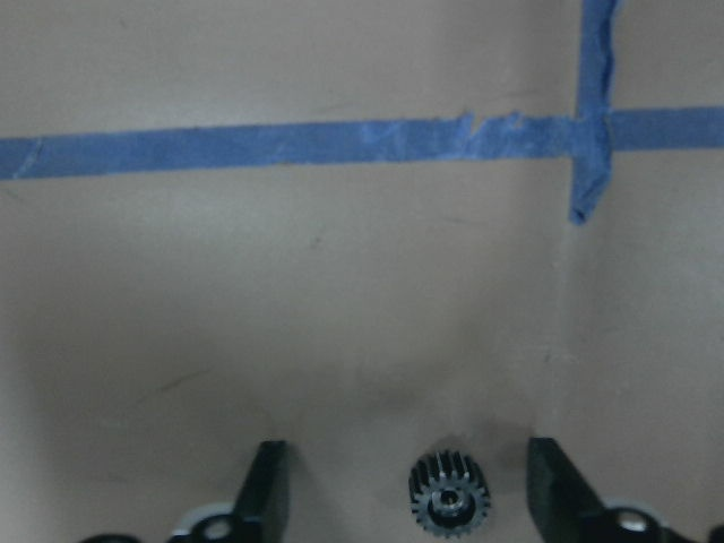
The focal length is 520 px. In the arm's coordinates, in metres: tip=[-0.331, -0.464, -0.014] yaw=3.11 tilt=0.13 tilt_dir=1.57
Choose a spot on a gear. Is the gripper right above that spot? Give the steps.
Gear: pixel (448, 489)
Spot straight below the gripper: (405, 461)
Error right in the image ≈ 0.011 m
Error up in the image ≈ 0.002 m
Image right, in the arm's axes = (cos(yaw), sin(yaw)) = (cos(3.11), sin(3.11)) = (-1.000, 0.032)
Image up, in the arm's axes = (-sin(yaw), cos(yaw)) = (-0.032, -1.000)
Move = error right × image right + error up × image up = 0.011 × (-1.000, 0.032) + 0.002 × (-0.032, -1.000) = (-0.011, -0.002) m
New position = tip + move = (-0.331, -0.464) + (-0.011, -0.002) = (-0.342, -0.466) m
Distance to move = √((-0.011)² + (-0.002)²) = 0.011 m
Lined up (within 0.02 m)? 0.011 < 0.02, so yes
